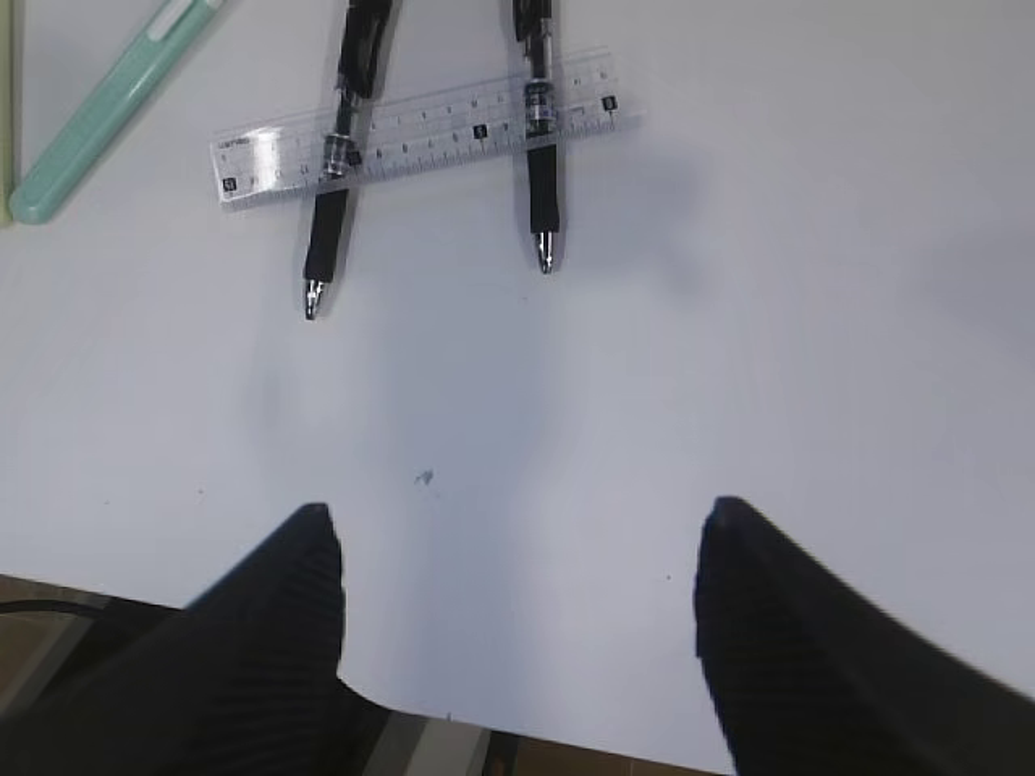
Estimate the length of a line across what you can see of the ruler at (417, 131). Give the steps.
True size ≈ 15.9 cm
Edges: (215, 175), (617, 88)
Apparent size = √((617 − 215)² + (175 − 88)²) = 411 px
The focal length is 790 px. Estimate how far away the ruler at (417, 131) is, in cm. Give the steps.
Depth = focal length × true size / apparent size = 790 × 15.9 / 411 = 30.6 cm
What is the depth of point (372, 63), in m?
0.310
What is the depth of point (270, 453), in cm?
32.7
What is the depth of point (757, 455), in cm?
31.3
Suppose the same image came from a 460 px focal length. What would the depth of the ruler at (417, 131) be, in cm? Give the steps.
Depth = focal length × true size / apparent size = 460 × 15.9 / 411 = 17.8 cm
